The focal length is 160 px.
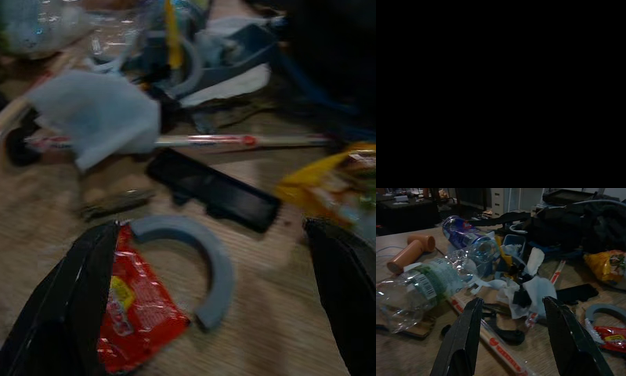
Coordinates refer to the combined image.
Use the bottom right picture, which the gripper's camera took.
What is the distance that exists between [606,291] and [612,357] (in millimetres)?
119

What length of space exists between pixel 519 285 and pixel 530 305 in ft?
0.10

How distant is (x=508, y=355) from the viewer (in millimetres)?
174

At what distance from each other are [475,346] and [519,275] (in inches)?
7.50

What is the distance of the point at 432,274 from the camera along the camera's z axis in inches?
7.64

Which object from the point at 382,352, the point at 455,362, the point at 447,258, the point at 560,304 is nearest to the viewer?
the point at 455,362

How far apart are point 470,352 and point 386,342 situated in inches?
6.78

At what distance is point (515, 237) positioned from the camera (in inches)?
13.87

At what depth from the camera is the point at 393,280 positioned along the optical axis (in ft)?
0.61

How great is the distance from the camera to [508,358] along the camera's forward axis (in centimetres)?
17.3

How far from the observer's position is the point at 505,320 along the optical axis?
0.720 ft

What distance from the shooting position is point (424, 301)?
0.19 meters

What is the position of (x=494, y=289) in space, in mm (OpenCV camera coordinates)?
(-12, 13, 256)

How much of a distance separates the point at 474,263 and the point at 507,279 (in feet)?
0.20

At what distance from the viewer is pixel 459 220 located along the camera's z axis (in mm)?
345

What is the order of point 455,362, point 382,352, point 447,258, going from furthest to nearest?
point 447,258 → point 382,352 → point 455,362

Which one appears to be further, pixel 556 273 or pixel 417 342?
pixel 556 273

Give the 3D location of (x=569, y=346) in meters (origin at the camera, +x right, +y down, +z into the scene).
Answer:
(0.030, 0.029, 0.072)

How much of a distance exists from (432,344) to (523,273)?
0.538ft

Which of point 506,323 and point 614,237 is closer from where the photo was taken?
point 506,323

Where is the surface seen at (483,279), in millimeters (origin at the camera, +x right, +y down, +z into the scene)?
(-34, -4, 283)

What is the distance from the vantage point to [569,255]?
1.121 ft

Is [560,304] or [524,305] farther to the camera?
[524,305]
